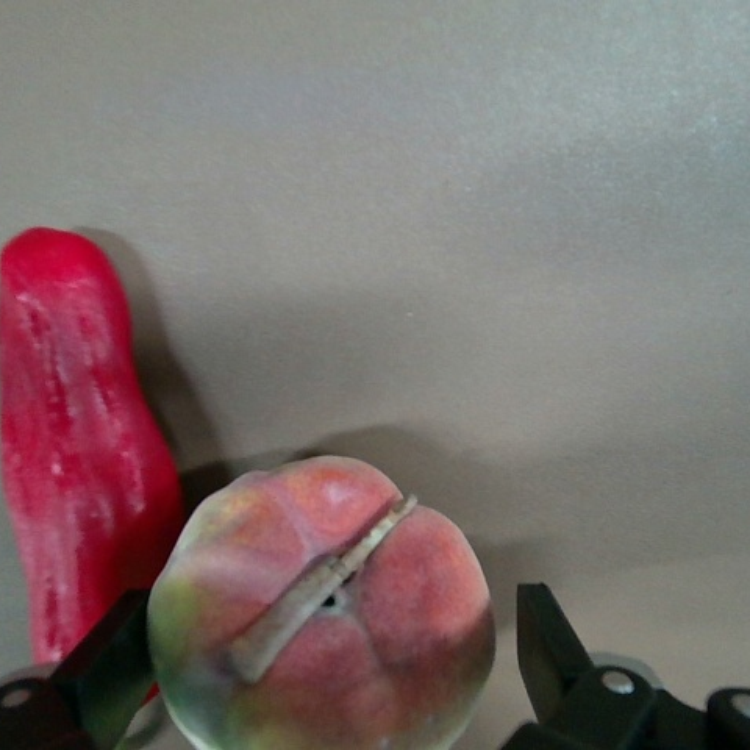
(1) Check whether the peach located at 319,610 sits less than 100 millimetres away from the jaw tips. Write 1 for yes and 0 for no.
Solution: 1
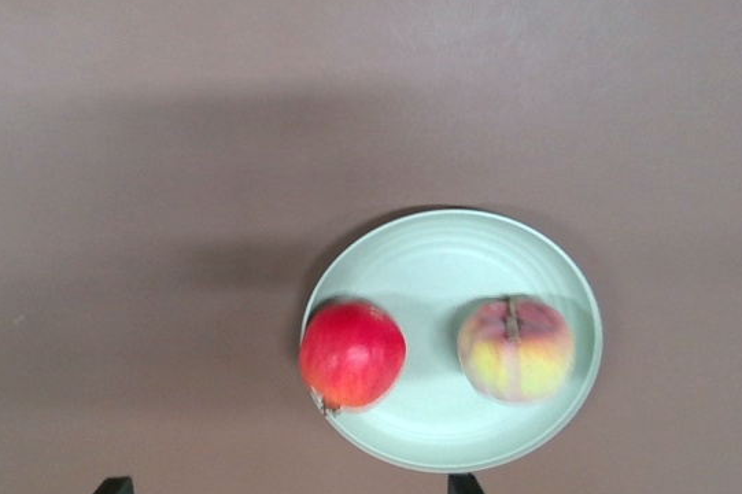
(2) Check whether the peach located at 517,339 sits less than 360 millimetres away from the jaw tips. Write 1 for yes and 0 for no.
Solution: 1
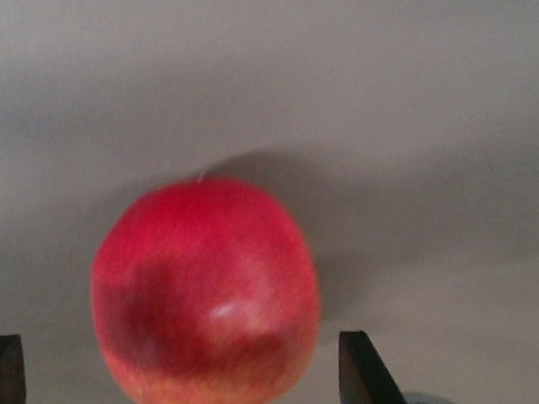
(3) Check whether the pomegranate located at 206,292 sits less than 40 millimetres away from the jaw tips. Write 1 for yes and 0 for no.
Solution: 1
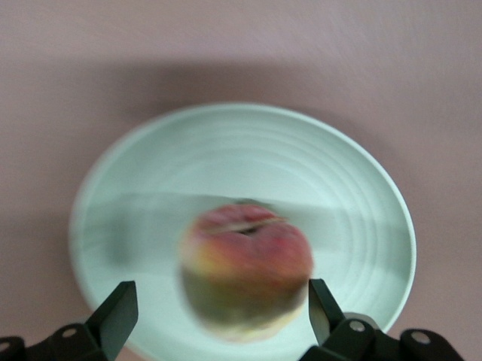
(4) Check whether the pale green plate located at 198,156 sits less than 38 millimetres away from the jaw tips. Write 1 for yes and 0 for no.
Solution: 0
